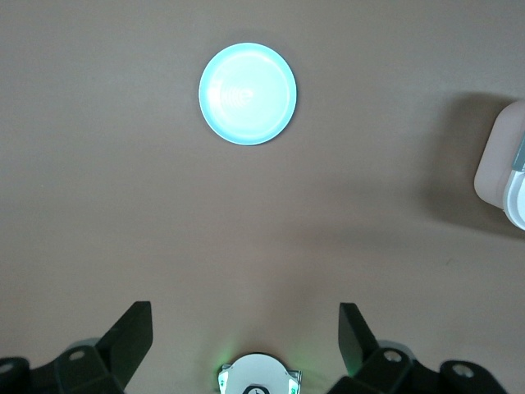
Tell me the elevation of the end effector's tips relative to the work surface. 495 mm.
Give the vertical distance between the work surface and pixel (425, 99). 0 mm.
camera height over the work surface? 641 mm.
